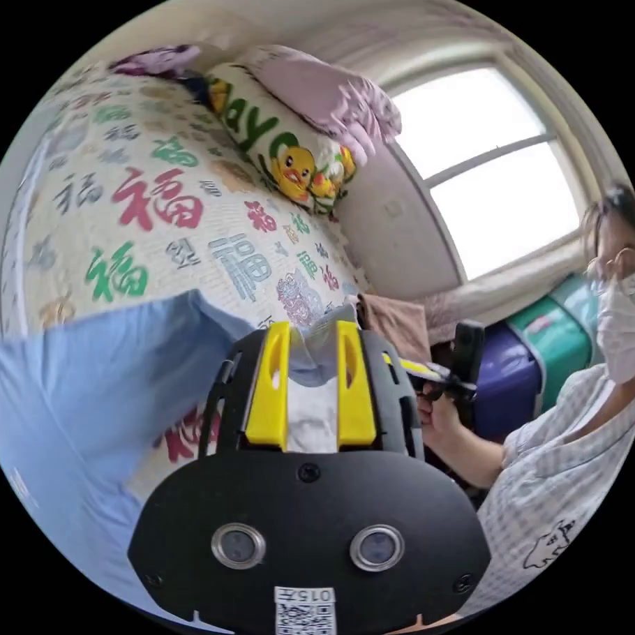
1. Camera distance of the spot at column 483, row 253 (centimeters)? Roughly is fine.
104 cm.
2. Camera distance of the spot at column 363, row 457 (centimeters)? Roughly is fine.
5 cm.
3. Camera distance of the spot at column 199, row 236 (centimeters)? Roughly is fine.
36 cm.
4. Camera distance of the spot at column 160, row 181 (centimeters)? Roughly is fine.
31 cm.
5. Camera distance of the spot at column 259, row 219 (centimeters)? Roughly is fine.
57 cm.
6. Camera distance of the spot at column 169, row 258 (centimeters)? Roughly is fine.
30 cm.
